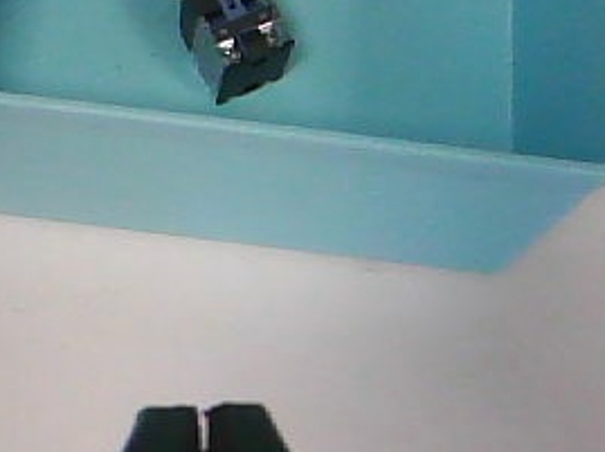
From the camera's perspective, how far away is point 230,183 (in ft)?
1.205

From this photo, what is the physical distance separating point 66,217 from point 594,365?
0.678ft

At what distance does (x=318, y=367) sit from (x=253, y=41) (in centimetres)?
12.6

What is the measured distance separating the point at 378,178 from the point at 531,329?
0.362 feet

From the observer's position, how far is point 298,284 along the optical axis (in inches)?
16.69

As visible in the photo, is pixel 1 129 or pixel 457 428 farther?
pixel 457 428

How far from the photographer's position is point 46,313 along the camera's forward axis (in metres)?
0.408

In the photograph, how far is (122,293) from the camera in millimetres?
415

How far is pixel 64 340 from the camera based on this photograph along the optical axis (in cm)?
40.5

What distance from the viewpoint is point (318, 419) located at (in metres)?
0.404

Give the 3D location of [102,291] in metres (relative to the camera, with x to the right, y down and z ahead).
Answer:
(-0.076, 0.025, 0.415)

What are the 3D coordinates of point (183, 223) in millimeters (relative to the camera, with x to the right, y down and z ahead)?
(-45, -1, 410)

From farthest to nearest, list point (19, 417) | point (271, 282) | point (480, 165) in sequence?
point (271, 282), point (19, 417), point (480, 165)

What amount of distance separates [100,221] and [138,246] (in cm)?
1.8

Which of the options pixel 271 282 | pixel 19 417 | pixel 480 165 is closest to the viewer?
pixel 480 165

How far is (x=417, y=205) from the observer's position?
0.370 meters

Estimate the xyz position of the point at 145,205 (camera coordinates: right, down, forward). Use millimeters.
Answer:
(-57, -7, 396)

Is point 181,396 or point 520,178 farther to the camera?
point 181,396

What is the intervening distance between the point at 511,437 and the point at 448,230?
81 millimetres

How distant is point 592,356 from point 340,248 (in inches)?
4.01

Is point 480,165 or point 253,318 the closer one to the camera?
point 480,165

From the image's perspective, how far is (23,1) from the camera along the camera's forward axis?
1.496 ft

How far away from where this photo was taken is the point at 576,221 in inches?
17.55
